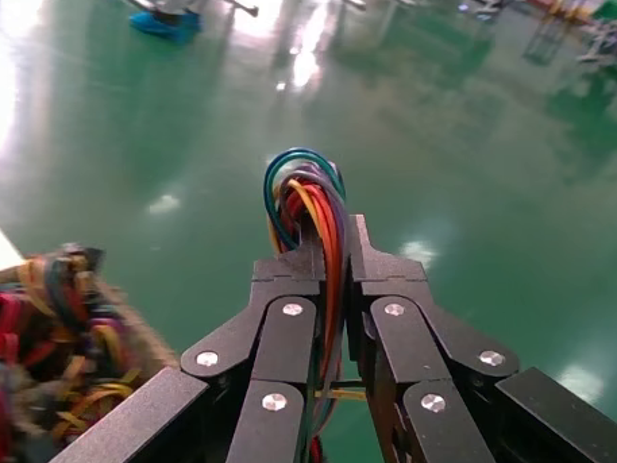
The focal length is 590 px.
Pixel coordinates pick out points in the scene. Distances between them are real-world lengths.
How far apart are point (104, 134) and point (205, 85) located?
713 millimetres

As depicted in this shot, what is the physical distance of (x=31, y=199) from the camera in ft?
5.83

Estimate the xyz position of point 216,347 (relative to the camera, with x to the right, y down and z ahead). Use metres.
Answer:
(-0.016, 0.020, 0.102)

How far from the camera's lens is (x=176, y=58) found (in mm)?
2936

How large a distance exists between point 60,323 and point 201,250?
137.5 centimetres

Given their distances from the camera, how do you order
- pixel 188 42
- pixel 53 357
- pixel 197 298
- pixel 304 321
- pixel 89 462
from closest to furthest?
pixel 89 462
pixel 304 321
pixel 53 357
pixel 197 298
pixel 188 42

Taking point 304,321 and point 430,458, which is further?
point 304,321

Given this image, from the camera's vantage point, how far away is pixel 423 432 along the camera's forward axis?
3.27 inches

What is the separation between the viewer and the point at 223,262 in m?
1.78

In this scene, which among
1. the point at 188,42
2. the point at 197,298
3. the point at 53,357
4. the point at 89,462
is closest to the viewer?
the point at 89,462

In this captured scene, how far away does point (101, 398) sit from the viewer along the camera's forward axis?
38.0 cm

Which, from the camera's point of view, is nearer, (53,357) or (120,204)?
(53,357)

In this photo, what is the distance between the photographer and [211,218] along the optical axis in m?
1.94

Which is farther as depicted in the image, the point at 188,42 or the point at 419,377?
the point at 188,42

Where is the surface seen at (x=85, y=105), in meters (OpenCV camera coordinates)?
(-0.891, -0.501, 2.317)

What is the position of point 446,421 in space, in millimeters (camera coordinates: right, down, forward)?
(20, 27, 85)

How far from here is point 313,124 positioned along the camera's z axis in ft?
8.93

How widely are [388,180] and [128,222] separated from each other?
1130 millimetres

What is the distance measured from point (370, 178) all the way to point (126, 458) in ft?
7.92

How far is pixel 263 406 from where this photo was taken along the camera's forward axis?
88 millimetres

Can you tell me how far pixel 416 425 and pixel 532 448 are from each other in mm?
19

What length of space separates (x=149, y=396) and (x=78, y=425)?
322 mm

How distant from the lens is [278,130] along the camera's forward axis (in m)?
2.58
